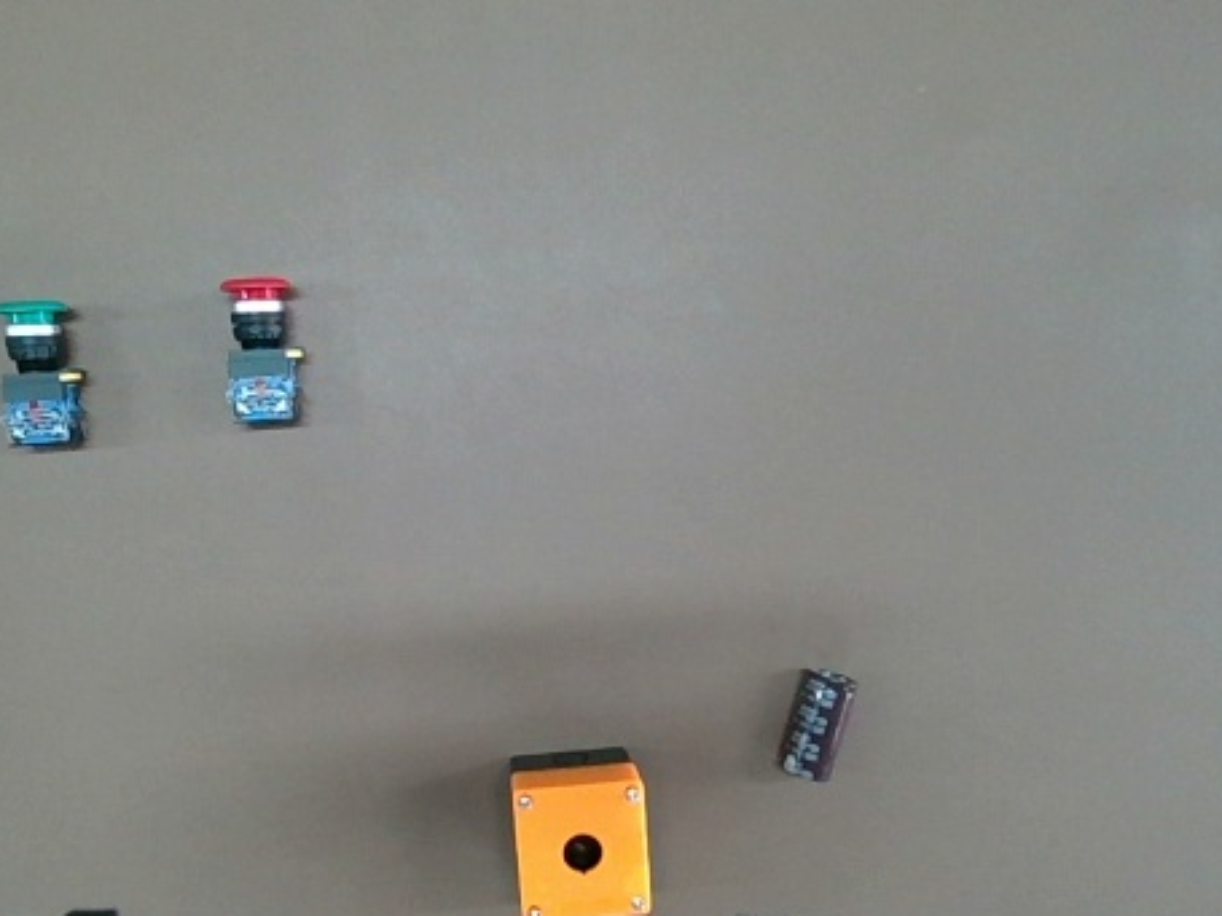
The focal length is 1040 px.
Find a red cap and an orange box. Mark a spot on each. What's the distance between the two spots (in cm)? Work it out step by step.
Red cap: at (259, 286), depth ≈ 56.4 cm
Orange box: at (581, 804), depth ≈ 57.1 cm
Gap in the image plane ≈ 33.3 cm
Depth gap = 57.1 − 56.4 = 0.7 cm
Distance = √(gap in the image plane² + depth gap²) = √(33.3² + 0.7²) = 33.3 cm
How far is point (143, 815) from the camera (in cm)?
63.1
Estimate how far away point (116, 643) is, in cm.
61.6
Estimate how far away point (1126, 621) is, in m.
0.627
